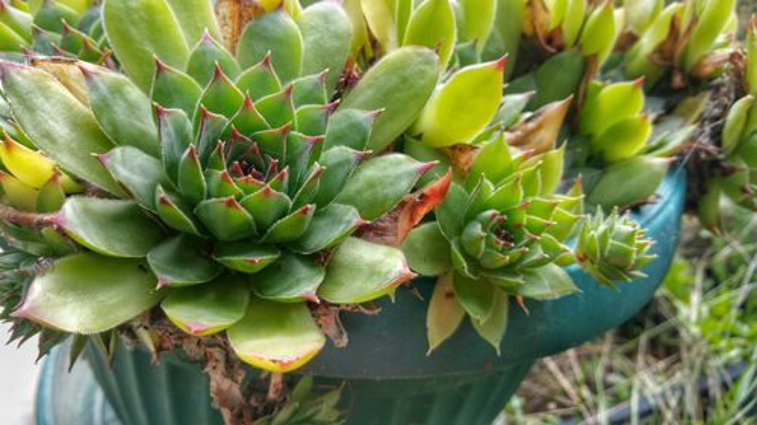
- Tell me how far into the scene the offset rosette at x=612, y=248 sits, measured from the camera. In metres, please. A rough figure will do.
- That's 0.42 m.
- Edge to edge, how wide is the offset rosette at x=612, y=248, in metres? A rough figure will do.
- About 0.02 m across.
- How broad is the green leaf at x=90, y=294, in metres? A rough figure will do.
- I'd say 0.02 m.
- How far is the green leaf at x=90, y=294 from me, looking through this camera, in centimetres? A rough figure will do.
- I'd estimate 38 cm.
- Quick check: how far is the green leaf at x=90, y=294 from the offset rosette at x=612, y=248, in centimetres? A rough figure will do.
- They're about 16 cm apart.
